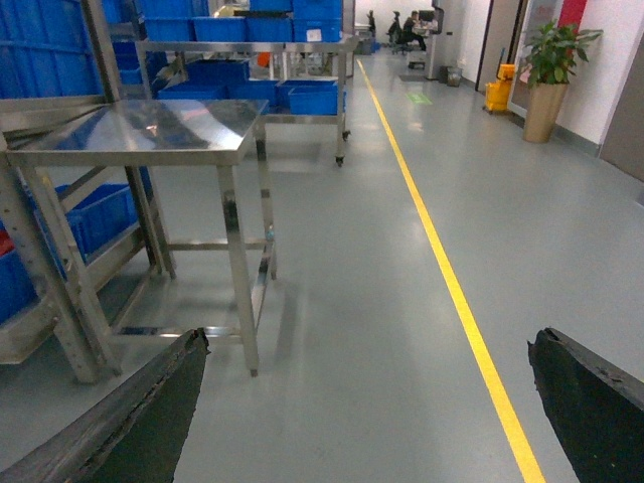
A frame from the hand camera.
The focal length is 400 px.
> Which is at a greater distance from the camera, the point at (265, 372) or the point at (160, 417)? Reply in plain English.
Farther: the point at (265, 372)
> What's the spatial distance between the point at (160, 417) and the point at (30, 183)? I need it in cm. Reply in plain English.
It's about 117.1 cm.
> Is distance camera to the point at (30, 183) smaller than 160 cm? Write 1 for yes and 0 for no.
1
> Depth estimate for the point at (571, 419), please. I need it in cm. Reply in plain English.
I'd say 8.7 cm.
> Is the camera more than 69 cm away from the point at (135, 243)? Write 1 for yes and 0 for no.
1
